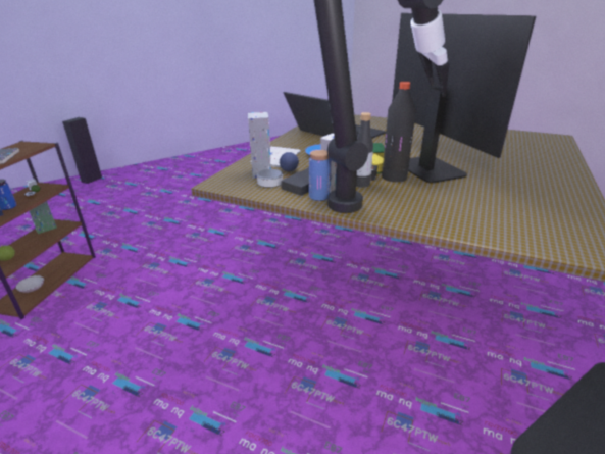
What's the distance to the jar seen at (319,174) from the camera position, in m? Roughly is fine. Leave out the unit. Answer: 1.1
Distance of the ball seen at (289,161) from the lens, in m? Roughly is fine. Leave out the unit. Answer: 1.3
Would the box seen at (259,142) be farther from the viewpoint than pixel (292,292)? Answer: no
